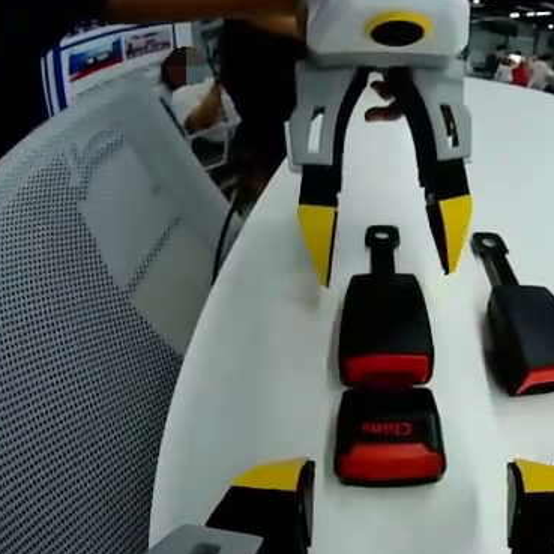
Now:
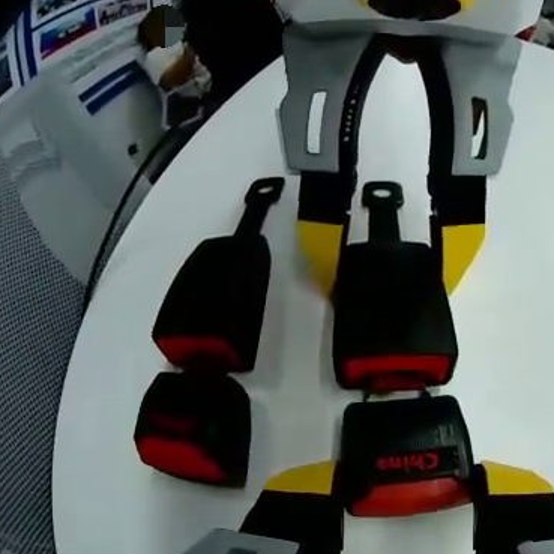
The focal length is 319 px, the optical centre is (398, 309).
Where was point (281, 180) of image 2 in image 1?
[393, 228]
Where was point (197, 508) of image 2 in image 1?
[381, 518]
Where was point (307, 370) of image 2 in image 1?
[468, 383]
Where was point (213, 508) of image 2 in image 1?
[401, 514]
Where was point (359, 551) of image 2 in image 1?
hidden
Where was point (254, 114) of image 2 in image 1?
hidden
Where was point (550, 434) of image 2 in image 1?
out of view
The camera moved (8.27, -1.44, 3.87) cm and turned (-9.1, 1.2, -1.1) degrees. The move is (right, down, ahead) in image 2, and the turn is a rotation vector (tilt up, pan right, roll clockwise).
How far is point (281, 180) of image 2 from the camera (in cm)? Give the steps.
Match in image 1: (393, 228)
Lens distortion: too large to triangulate
Estimated depth ~ 22.2 cm
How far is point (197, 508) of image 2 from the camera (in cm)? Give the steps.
Match in image 1: (381, 518)
Lens distortion: too large to triangulate
Estimated depth ~ 10.6 cm
